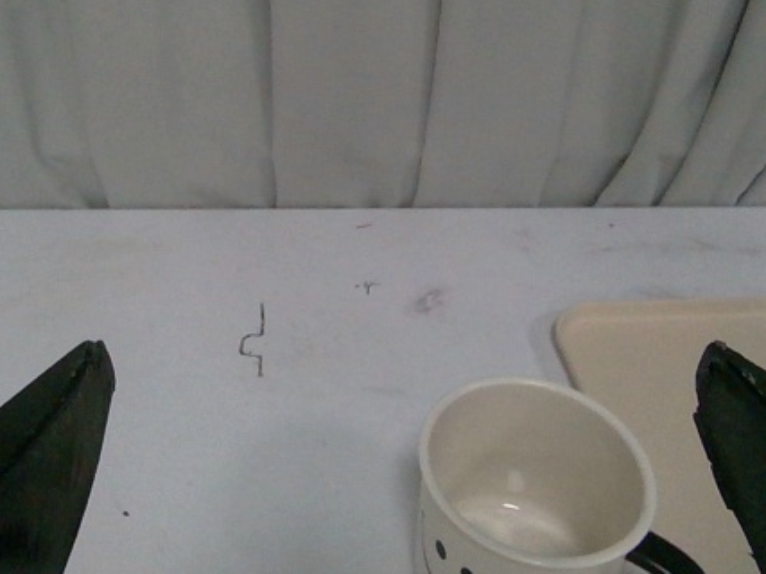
Prompt: Supposing the image were spun a quarter turn four times, would the mug at (537, 483) lie to the left or right of the handle at (653, 555)?
Response: Left.

Prompt: Suppose two grippers wait at opposite side edges of the image. Which one, right or left, has the longer reach to the mug at (537, 483)?
Response: Left.

